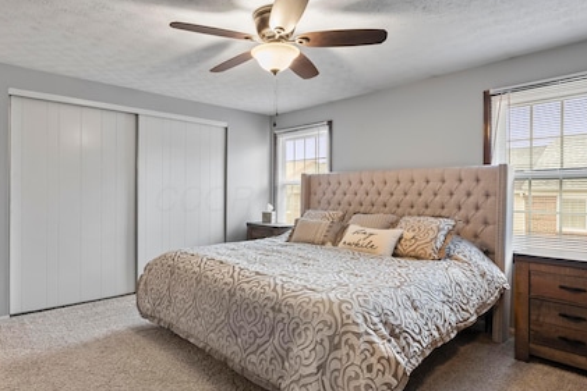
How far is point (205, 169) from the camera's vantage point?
190 inches

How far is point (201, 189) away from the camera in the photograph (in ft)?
15.8

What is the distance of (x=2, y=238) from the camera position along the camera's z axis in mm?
3152

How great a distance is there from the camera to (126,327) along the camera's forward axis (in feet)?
10.2

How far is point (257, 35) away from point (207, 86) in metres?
1.73

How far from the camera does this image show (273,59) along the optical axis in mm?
2257

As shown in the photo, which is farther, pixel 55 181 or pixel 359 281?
pixel 55 181

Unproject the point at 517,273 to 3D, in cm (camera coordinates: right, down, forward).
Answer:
(156, 55, 292)

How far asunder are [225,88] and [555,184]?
3.13 meters

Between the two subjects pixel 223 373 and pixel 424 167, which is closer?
pixel 223 373

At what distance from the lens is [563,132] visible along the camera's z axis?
3338 millimetres

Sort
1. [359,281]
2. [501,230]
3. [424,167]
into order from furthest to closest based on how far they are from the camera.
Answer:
[424,167]
[501,230]
[359,281]

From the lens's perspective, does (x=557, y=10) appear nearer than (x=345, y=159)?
Yes

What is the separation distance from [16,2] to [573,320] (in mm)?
4091

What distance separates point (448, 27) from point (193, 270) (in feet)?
8.07

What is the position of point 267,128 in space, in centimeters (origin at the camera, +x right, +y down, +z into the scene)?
(-42, -98, 555)

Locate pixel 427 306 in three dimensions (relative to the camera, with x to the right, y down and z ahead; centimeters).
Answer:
(71, 61, 219)

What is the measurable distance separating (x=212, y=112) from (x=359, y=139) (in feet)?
6.15

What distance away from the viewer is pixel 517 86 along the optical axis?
3.47 meters

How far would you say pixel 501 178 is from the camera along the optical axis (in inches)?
132

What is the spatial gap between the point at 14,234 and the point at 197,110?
8.08 feet

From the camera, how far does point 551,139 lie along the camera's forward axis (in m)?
3.40

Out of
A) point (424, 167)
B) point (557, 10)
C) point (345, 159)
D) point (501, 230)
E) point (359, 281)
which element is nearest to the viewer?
point (359, 281)
